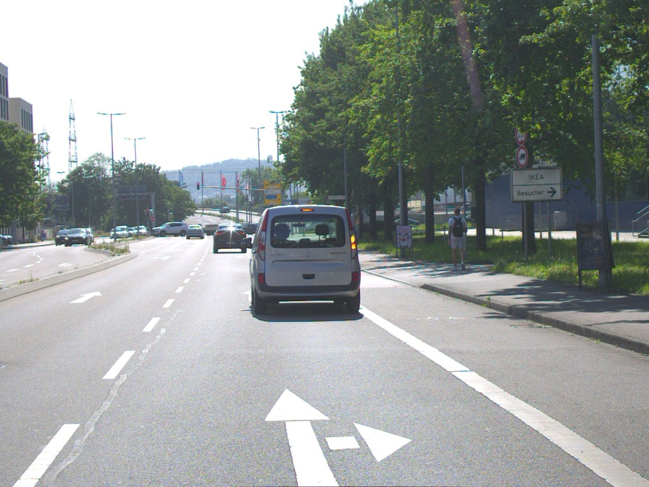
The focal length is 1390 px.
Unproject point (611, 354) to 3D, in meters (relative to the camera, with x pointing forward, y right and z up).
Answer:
(15.14, 3.14, -1.21)

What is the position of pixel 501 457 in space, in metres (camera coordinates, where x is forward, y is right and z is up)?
(8.70, 1.11, -1.33)

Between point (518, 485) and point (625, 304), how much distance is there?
1420 centimetres

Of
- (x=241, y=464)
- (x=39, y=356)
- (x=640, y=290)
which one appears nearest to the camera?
(x=241, y=464)

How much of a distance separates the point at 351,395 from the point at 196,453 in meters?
3.01

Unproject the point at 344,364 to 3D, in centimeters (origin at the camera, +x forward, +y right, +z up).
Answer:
(1459, 22, -126)

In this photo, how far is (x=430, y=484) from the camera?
7.89 metres

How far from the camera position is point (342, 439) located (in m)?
9.56

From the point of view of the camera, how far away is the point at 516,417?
34.4 ft

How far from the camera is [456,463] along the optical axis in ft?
28.0

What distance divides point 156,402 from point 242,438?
218 cm

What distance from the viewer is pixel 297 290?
22.1m

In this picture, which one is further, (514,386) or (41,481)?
(514,386)

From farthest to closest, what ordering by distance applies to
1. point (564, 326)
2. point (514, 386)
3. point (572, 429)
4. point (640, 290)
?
point (640, 290)
point (564, 326)
point (514, 386)
point (572, 429)

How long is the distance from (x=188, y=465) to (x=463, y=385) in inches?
177

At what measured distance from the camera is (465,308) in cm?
2394

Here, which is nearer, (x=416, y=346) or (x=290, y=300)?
(x=416, y=346)

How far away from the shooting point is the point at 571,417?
34.0 ft

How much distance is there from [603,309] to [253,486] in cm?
1387

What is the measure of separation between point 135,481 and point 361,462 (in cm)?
142

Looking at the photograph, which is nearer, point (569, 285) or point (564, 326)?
point (564, 326)

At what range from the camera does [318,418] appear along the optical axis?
10431 millimetres

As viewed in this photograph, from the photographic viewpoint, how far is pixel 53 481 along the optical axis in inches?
323
